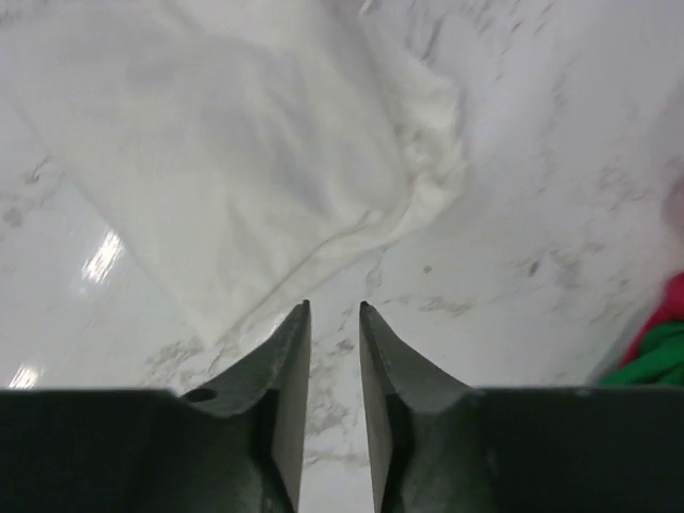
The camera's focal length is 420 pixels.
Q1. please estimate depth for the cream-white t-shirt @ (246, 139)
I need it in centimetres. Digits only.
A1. 26.2

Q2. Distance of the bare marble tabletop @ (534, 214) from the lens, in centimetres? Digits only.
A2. 30.1

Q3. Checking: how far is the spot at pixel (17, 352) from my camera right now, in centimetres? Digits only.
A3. 29.8

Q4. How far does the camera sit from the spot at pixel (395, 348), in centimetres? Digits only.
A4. 10.2

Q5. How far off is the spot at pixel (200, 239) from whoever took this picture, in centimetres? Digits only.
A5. 26.8

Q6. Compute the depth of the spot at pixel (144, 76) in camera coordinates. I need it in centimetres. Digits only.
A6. 26.5

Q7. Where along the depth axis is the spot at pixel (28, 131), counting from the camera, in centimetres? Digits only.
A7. 27.2

